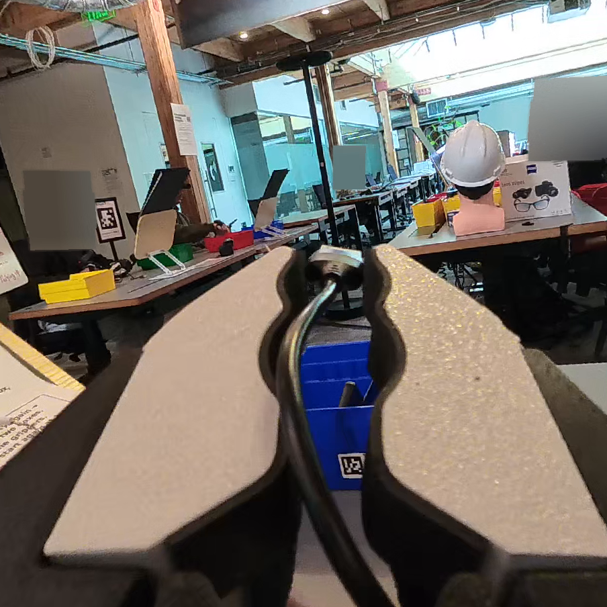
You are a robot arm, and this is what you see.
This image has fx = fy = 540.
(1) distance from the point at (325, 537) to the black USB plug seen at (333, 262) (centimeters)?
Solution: 6.6 cm
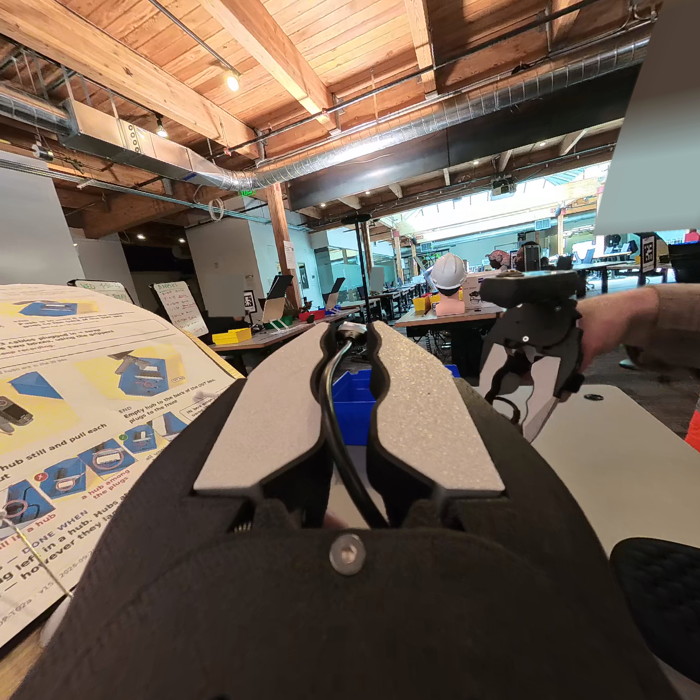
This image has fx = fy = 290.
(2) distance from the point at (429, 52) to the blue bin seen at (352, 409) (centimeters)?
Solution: 373.5 cm
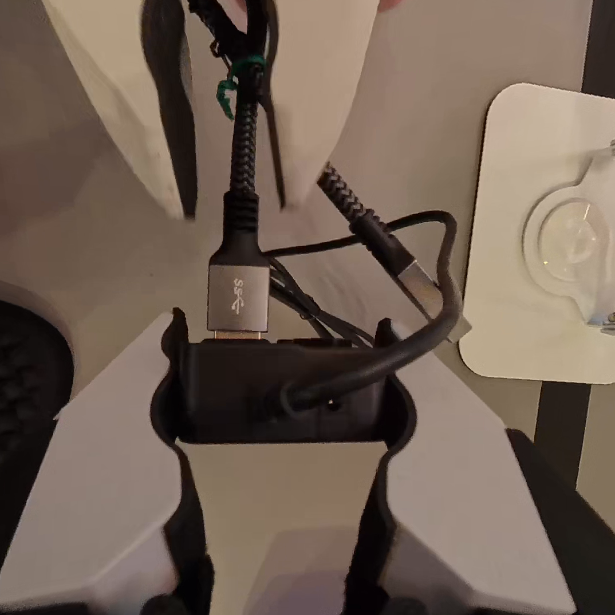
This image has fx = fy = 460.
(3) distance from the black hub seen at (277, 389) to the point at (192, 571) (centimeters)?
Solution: 30.6 cm
